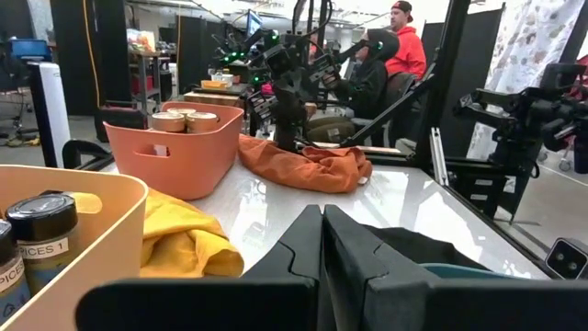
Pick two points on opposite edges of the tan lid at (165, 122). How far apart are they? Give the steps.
Real span: about 5.6 cm
Opposite edges: (152, 122), (184, 122)
Span in pixels = 184 - 152 = 32 px
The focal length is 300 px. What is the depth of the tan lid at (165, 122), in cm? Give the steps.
Depth = focal length * real span / span in pixels = 300 * 5.6 / 32 = 52.5 cm
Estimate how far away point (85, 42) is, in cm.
341.4
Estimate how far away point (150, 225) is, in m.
0.348
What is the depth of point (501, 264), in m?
0.406
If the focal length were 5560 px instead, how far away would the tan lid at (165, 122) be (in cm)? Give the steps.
Depth = focal length * real span / span in pixels = 5560 * 5.6 / 32 = 973.0 cm
